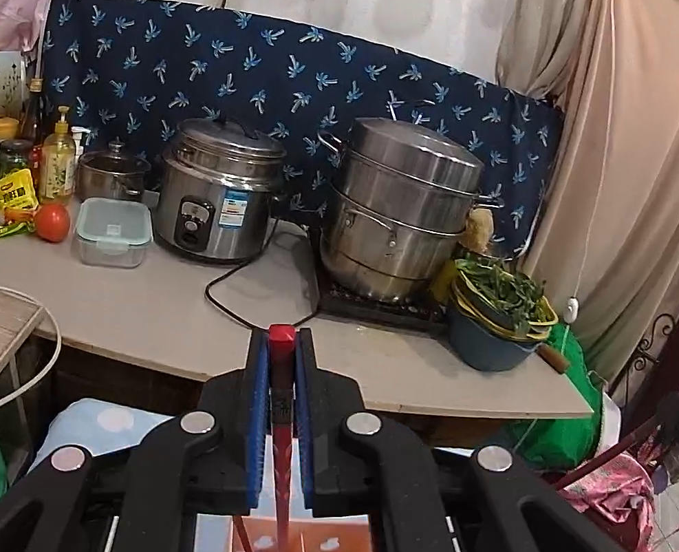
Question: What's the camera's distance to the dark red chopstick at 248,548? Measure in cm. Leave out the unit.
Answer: 28.1

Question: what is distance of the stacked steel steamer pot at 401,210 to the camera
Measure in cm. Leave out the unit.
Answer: 73.4

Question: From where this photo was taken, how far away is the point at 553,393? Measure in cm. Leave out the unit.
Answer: 79.9

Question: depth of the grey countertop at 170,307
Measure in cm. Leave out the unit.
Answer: 66.4

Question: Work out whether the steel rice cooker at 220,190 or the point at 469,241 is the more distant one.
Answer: point at 469,241

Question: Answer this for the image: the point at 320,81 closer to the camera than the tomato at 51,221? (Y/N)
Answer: N.

